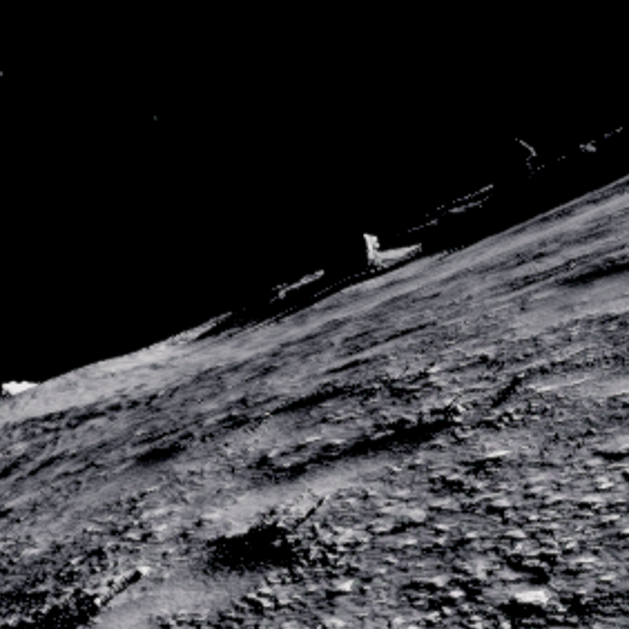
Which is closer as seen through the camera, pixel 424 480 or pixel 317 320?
pixel 424 480

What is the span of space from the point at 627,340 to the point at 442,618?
229 cm

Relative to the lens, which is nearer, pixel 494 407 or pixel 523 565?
pixel 523 565

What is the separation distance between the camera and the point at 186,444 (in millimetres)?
6208

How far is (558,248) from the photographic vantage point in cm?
965

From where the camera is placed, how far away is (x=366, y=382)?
5418 millimetres

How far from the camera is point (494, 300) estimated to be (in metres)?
7.05

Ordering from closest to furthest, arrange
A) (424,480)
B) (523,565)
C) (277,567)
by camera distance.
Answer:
(523,565), (277,567), (424,480)

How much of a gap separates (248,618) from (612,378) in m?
1.82

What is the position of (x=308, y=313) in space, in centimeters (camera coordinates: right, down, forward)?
(-30, 18, 3518)

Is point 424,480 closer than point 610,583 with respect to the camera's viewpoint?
No

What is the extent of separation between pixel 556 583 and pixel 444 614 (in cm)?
27

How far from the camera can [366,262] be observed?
46518mm

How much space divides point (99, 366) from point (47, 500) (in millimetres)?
37735

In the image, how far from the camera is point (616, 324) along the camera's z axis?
3887 mm

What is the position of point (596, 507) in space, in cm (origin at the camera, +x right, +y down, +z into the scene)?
(75, 52, 186)

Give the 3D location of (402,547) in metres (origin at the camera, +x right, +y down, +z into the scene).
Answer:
(0.27, 0.72, 2.11)

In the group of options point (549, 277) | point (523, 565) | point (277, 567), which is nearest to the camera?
point (523, 565)

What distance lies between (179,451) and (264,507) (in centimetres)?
296

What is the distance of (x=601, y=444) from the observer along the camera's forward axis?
2.29 metres

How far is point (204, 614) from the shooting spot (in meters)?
2.21

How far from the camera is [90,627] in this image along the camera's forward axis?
8.30ft

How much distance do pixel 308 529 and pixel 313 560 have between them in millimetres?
338
